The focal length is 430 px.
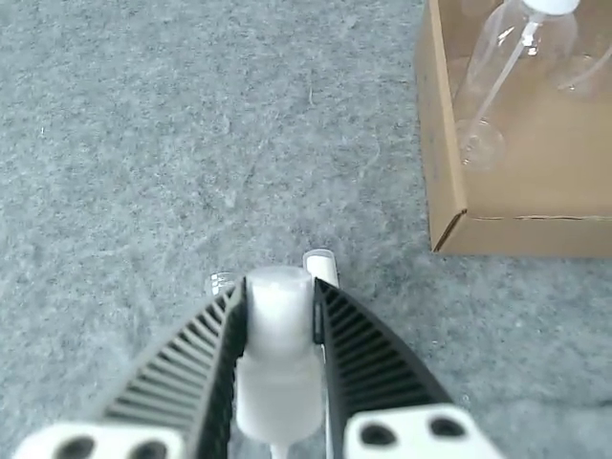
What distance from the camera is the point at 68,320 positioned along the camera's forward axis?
0.233 metres

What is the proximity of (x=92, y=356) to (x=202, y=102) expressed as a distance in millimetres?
173

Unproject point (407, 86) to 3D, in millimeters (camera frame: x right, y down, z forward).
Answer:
(75, -96, 297)

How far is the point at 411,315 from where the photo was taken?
23.9 cm

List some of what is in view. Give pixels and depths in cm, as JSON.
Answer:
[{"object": "cardboard box", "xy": [445, 172], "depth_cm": 22.6}]

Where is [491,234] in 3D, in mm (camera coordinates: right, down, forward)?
(100, 4, 226)

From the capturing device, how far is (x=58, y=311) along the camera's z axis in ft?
0.770

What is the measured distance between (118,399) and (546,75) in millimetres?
327

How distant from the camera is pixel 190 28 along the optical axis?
1.094 ft

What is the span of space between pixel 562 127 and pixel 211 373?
29.0 centimetres

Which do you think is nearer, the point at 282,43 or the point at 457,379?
the point at 457,379

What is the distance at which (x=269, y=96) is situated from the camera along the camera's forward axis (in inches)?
11.77

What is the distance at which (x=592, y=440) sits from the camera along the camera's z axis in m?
0.211

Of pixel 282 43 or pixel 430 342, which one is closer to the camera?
pixel 430 342

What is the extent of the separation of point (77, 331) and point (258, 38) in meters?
0.233

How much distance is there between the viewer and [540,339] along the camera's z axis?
230mm

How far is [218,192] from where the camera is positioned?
0.856 feet
